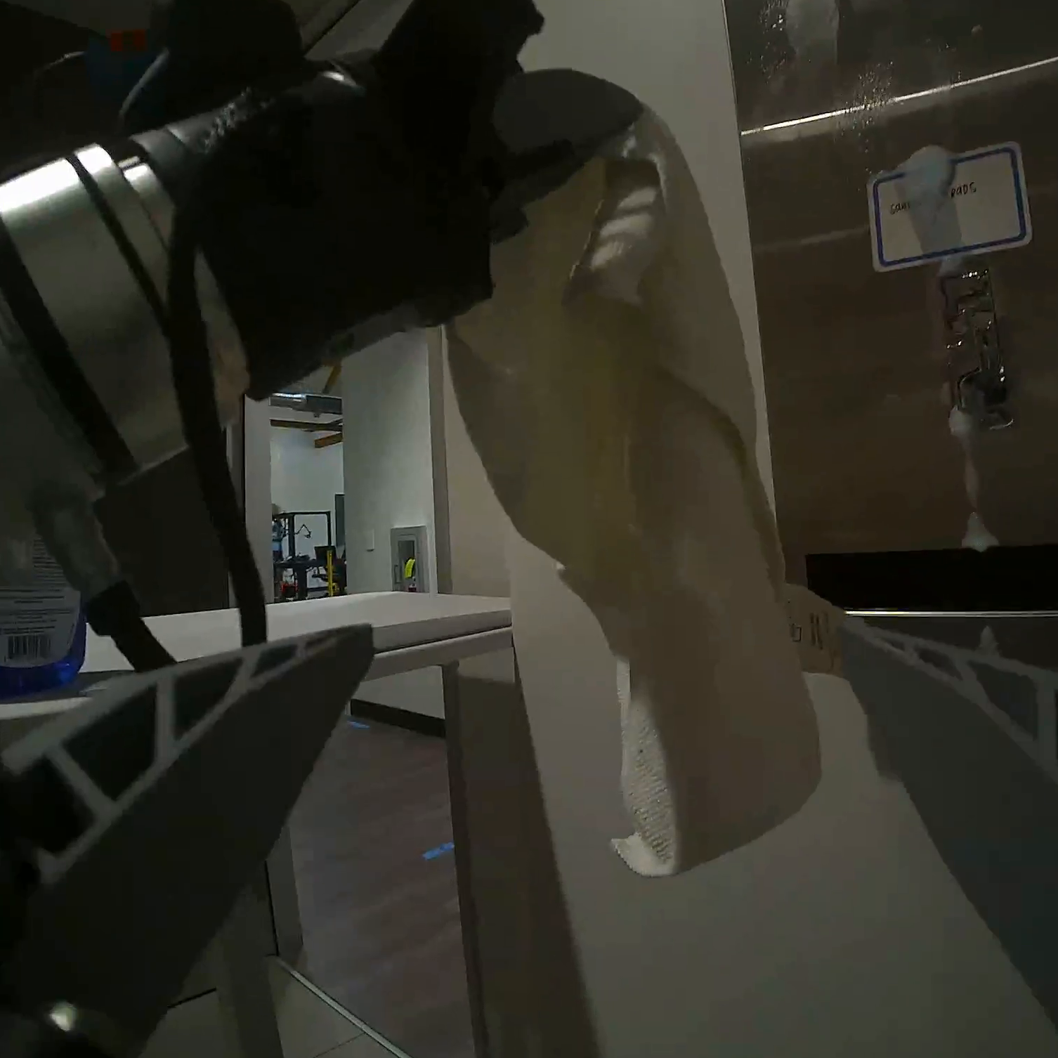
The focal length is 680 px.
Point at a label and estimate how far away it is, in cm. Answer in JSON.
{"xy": [951, 209], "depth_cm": 35.7}
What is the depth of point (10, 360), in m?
0.115
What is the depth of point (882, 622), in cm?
37.1
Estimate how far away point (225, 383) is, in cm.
14.9
